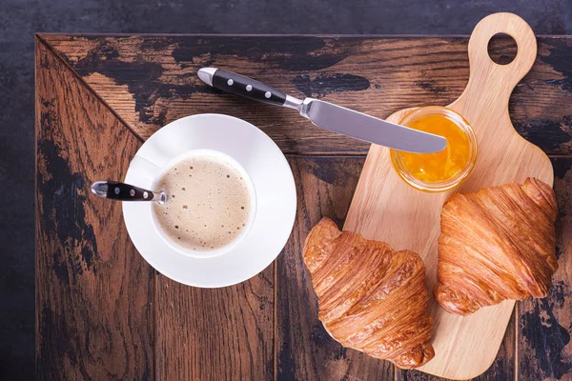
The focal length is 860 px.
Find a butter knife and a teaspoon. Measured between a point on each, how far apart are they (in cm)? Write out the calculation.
Butter knife: pixel (327, 113), depth ≈ 74.3 cm
Teaspoon: pixel (126, 192), depth ≈ 70.3 cm
Gap in the image plane ≈ 18.0 cm
Depth gap = 74.3 − 70.3 = 4.0 cm
Distance = √(gap in the image plane² + depth gap²) = √(18.0² + 4.0²) = 18.4 cm
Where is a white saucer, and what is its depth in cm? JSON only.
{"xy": [262, 181], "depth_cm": 75.4}
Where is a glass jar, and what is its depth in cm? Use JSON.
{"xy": [441, 161], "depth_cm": 75.7}
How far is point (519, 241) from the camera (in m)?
0.74
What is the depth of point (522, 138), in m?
0.78
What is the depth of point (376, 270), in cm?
75.2
